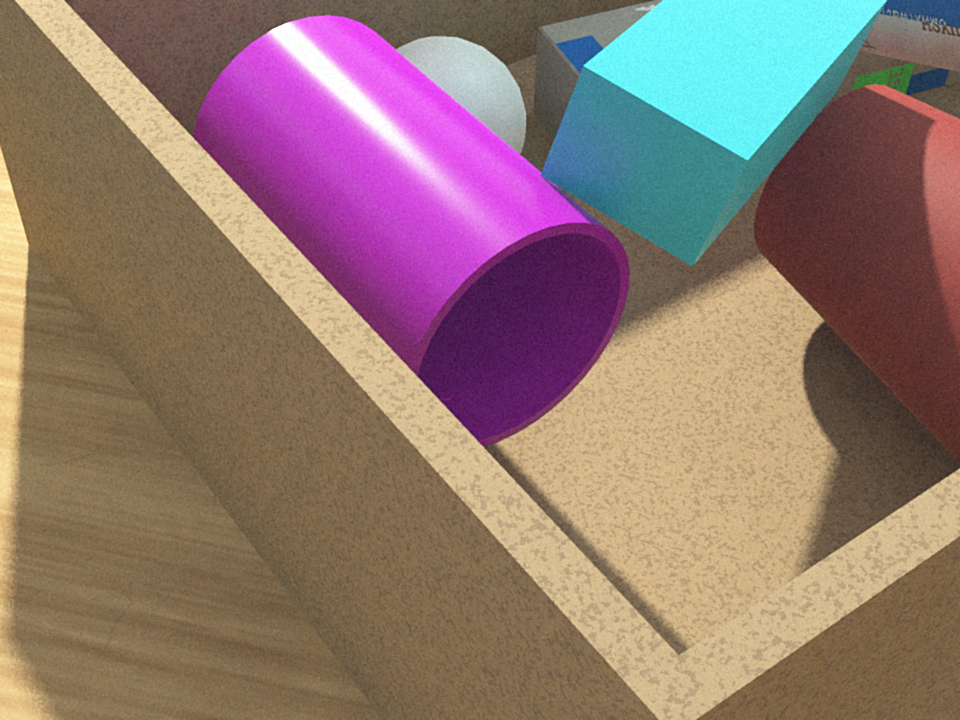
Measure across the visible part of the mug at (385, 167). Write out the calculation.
Physical size ~ 12.3 cm
Edge pixels: (262, 36), (583, 378)
Size in pixels = sqrt((583 - 262)**2 + (378 - 36)**2) = 469 px
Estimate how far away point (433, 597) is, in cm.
27.1
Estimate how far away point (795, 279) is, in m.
0.401
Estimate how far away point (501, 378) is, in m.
0.368
